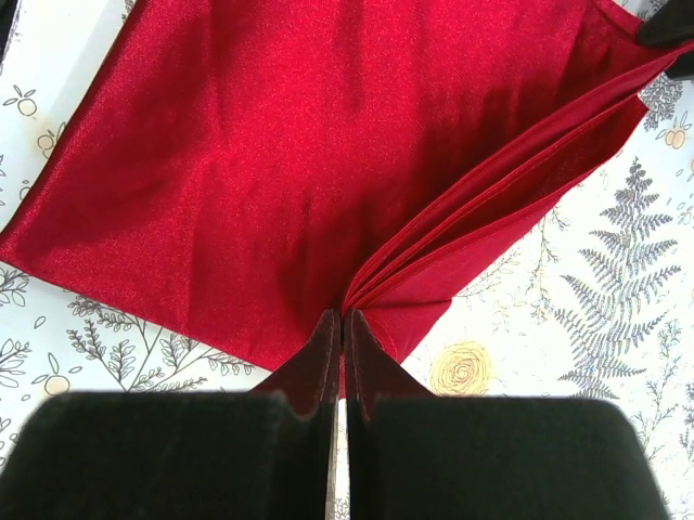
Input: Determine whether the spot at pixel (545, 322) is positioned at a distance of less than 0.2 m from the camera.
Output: no
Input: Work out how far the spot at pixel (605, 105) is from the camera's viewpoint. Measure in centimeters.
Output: 21.7 cm
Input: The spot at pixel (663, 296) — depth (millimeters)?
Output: 280 mm
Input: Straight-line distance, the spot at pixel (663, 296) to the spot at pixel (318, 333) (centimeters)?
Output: 27.2 cm
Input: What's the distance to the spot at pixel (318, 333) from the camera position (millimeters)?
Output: 117 mm
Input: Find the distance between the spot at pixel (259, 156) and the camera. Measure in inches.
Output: 7.1 in
